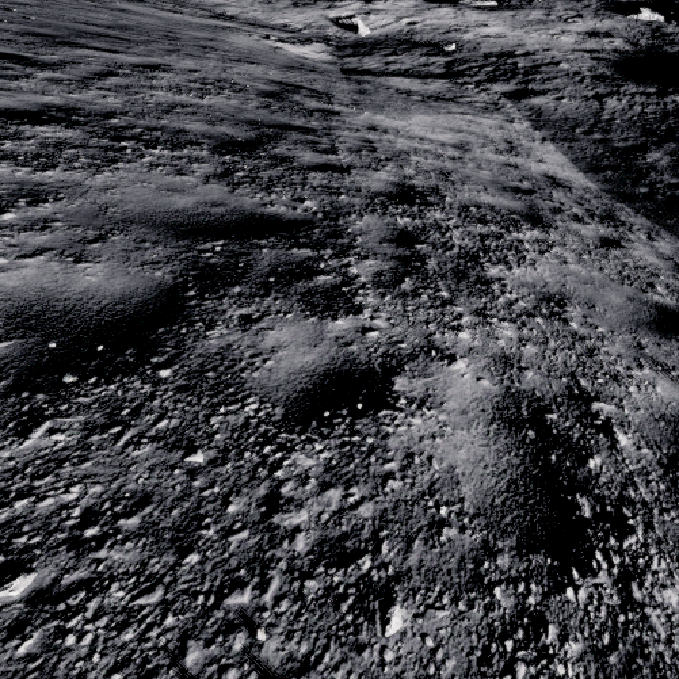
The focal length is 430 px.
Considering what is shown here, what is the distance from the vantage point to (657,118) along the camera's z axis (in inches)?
612

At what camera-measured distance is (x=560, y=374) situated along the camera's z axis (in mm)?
2771

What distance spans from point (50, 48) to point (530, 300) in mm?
8617

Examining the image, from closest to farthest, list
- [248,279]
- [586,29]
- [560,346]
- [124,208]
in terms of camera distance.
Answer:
[248,279]
[560,346]
[124,208]
[586,29]

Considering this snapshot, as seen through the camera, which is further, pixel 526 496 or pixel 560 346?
pixel 560 346

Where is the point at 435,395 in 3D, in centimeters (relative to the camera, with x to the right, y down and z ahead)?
(51, 30, 227)

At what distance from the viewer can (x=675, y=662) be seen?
4.58 feet

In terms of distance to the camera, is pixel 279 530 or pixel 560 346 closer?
pixel 279 530

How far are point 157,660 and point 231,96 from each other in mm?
8433

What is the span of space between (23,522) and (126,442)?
0.40 meters

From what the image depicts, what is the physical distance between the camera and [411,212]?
4816mm

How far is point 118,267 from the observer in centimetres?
263

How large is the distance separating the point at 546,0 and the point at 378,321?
43.2 meters

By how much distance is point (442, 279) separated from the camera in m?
3.52

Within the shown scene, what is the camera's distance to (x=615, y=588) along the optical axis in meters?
1.58

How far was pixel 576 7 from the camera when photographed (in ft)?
108

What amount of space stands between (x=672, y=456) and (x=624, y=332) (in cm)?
155

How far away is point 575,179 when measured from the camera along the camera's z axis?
10.4 meters

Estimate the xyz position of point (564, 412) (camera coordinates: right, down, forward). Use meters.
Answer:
(1.27, 0.42, 2.43)

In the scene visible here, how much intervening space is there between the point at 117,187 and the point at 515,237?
13.6 feet

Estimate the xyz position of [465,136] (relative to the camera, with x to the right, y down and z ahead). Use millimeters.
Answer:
(3028, -4863, 10606)

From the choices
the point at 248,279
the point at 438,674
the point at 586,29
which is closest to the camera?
the point at 438,674

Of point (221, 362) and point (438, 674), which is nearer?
point (438, 674)
